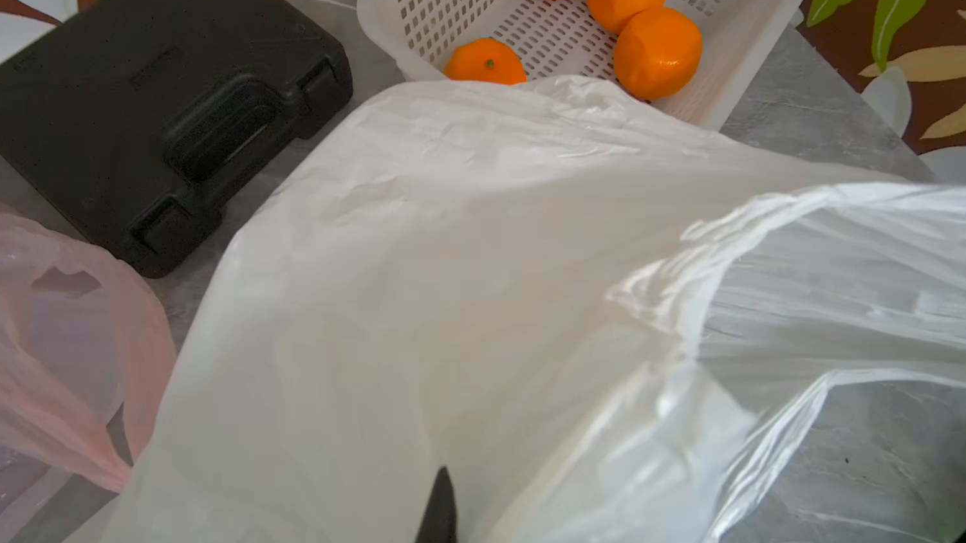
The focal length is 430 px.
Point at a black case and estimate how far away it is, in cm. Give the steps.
Location: (145, 107)
Edge pixels: (85, 10), (248, 180)
Span in pixels = √((248 − 85)² + (180 − 10)²) = 236 px
Actual span ≈ 18.3 cm
Distance from the camera = focal length × actual span / span in pixels = 430 × 18.3 / 236 = 33.3 cm
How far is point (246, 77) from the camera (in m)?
0.341
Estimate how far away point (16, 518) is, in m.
0.289
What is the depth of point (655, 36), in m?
0.384
